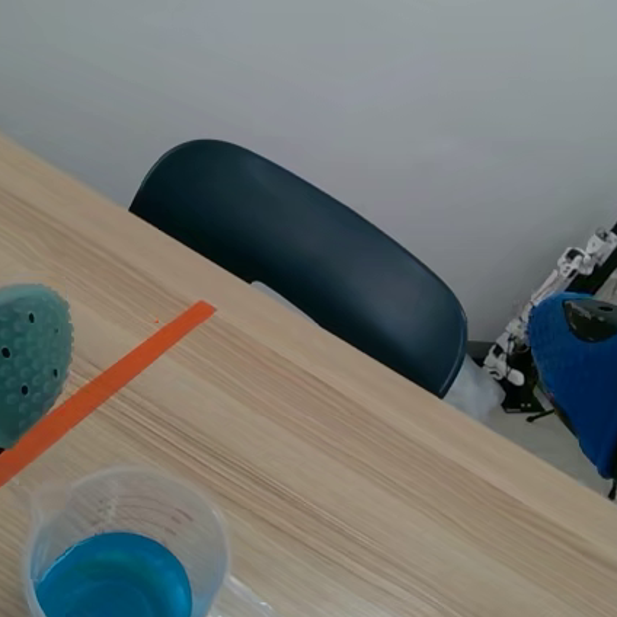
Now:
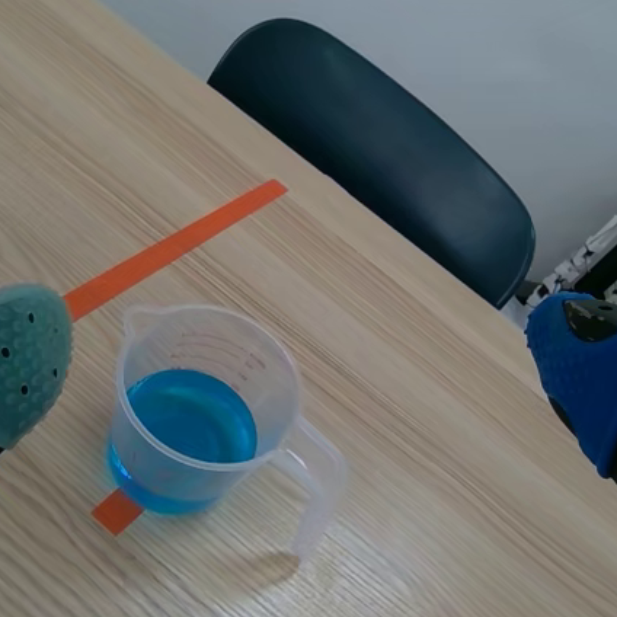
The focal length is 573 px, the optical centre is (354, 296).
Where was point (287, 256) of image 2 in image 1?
[219, 380]
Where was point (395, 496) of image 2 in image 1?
out of view
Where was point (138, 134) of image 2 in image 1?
[57, 275]
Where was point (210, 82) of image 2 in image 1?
[131, 209]
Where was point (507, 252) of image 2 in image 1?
[442, 340]
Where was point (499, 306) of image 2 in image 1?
[443, 393]
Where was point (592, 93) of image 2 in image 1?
[512, 161]
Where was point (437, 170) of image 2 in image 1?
[364, 268]
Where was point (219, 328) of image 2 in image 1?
[139, 488]
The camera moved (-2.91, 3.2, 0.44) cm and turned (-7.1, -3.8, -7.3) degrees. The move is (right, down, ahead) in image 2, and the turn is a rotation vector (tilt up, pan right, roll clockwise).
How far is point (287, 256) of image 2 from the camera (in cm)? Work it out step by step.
Match in image 1: (219, 380)
Lens distortion: small
With the camera's turn undone = (219, 380) rotated by (7.1, 3.8, 7.3) degrees = (255, 293)
Parallax in y = 293 - 256 = 37 px
Pixels from centre = 293 - 296 = -3 px
Depth = (focal length * move down - pixels from centre * move ahead) / parallax = (573 * 3.2 - (-3) * 0.44) / 37 = (1833.6 - (-1.32)) / 37 = 1834.92 / 37 = 49.6 cm
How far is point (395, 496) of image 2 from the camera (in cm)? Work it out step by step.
Match in image 1: out of view, so can't triangulate
Estimated depth ~ 38.8 cm
